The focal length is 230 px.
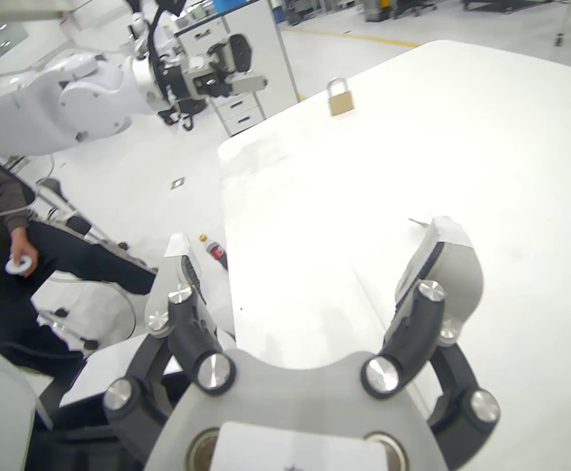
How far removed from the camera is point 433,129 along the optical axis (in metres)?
0.301

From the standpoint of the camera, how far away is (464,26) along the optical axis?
7.036 ft

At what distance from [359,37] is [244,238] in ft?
13.569

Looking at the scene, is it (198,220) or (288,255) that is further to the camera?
(198,220)

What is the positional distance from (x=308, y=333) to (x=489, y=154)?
282 mm

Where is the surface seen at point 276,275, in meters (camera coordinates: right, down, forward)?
(-0.008, 0.043, 0.250)

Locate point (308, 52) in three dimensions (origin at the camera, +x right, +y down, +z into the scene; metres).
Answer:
(0.365, -2.828, 3.218)

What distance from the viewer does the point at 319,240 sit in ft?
0.847

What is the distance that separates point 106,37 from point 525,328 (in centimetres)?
683.3

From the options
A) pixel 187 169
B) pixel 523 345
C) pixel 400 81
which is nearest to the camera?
pixel 523 345

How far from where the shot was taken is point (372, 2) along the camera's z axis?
311.2cm

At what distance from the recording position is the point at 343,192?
291mm

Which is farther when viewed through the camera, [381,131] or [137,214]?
[137,214]

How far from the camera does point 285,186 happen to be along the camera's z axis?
34.3 cm

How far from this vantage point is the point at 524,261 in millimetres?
171

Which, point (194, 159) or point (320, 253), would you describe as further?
point (194, 159)

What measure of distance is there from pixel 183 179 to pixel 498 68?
7.157ft

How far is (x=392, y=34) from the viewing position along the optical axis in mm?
2685

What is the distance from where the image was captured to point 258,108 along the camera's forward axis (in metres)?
2.089

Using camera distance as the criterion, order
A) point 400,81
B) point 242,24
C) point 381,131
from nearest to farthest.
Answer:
point 381,131
point 400,81
point 242,24

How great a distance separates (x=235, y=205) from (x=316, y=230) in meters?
0.150

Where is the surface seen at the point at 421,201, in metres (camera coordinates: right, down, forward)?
(0.148, -0.037, 0.240)

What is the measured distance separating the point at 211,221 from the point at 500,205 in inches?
61.72
